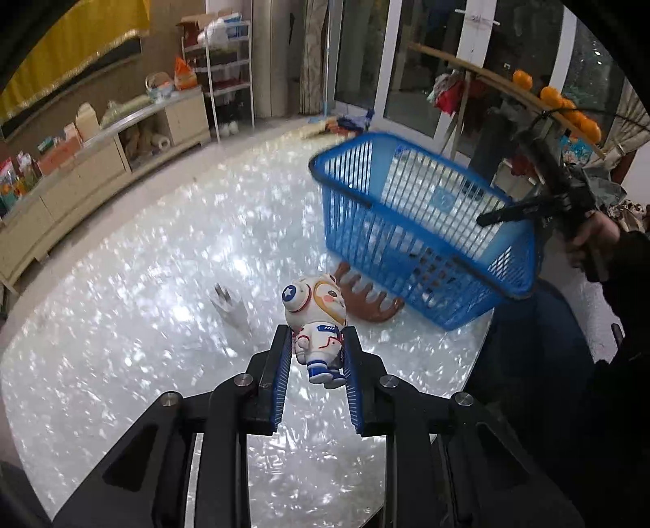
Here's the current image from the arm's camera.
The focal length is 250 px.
Estimate the distance that separates the pearly table at (x=122, y=325) and the white charger plug at (x=232, y=305). (in cm) Round it. Answer: Approx. 19 cm
Estimate the distance that separates the spot at pixel (x=401, y=283) and the brown antler-shaped comb at (x=366, y=303). (in cm) Round it. Answer: Approx. 5 cm
Estimate the distance that separates the basket at (x=406, y=228) and the spot at pixel (x=313, y=64). (in cm) Round it. Answer: Approx. 198 cm
Estimate the distance that separates the spot at pixel (x=468, y=343) and the spot at pixel (x=228, y=70). (in cm) Round it. Answer: Approx. 218 cm
Estimate the distance that separates the spot at pixel (x=116, y=250) and the spot at pixel (x=144, y=405). (in cm) Round it. Answer: Approx. 28 cm
How far back from the lens is the basket at (x=406, y=228), in cm? Round it. Answer: Approx. 21 cm
Compare the depth of the brown antler-shaped comb at (x=366, y=303) and the white charger plug at (x=232, y=305); which is closer to the camera? Answer: The white charger plug
